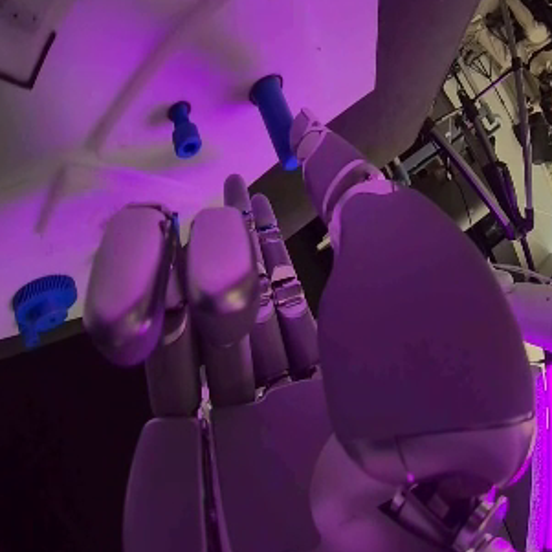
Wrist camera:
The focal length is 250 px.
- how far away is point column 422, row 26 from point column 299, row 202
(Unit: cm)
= 30.7
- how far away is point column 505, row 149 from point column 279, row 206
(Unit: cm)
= 291.3
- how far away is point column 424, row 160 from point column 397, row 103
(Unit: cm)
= 120.9
